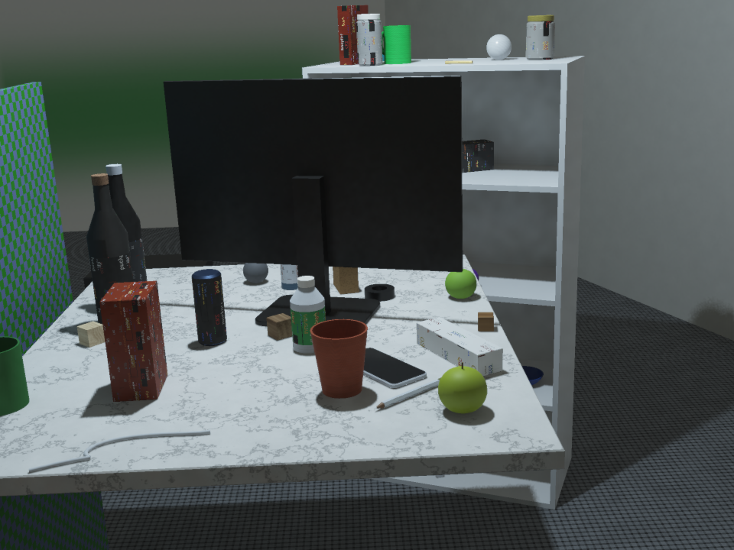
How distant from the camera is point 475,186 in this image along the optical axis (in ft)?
7.372

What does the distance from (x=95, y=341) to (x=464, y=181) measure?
3.588 ft

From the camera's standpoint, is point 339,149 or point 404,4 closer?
point 339,149

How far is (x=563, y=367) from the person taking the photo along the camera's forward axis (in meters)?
2.397

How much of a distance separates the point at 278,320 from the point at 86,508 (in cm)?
92.2

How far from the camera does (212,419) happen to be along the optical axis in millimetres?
1285

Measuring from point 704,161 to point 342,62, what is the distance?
1903mm

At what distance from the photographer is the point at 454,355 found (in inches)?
56.76

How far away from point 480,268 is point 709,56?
63.90 inches

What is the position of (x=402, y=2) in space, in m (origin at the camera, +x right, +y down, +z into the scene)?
(0.241, -1.847, 5.842)

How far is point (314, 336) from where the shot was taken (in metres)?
1.314

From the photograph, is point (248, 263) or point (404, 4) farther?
point (404, 4)

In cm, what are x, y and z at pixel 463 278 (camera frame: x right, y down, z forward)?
(19.6, 0.7, 174.5)

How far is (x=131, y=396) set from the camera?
1.357 metres

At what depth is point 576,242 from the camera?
2.466 meters

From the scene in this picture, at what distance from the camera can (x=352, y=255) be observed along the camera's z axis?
1.656 m

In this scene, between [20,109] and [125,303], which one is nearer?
[125,303]
